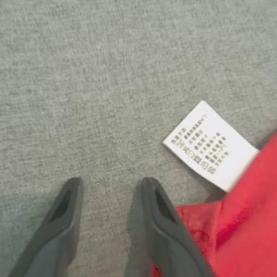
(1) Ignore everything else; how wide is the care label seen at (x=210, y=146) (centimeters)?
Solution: 3.4cm
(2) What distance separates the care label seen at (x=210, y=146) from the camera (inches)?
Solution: 4.3in
